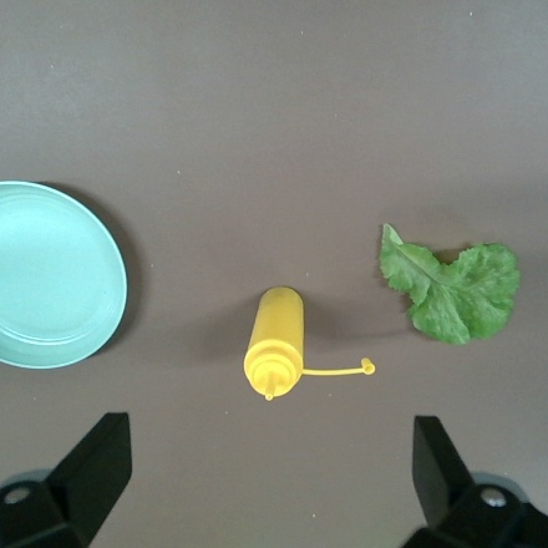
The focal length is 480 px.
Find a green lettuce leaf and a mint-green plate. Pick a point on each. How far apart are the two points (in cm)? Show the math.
Green lettuce leaf: pixel (461, 298), depth ≈ 50.9 cm
Mint-green plate: pixel (26, 280), depth ≈ 50.1 cm
Gap in the image plane ≈ 45.7 cm
Depth gap = 50.9 - 50.1 = 0.8 cm
Straight-line distance = sqrt(gap in the image plane^2 + depth gap^2) = sqrt(45.7^2 + 0.8^2) = 45.7 cm
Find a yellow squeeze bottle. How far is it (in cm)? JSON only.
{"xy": [273, 360], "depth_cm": 37.5}
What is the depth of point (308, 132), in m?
0.472
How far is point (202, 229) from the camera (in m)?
0.496
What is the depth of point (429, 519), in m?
0.127
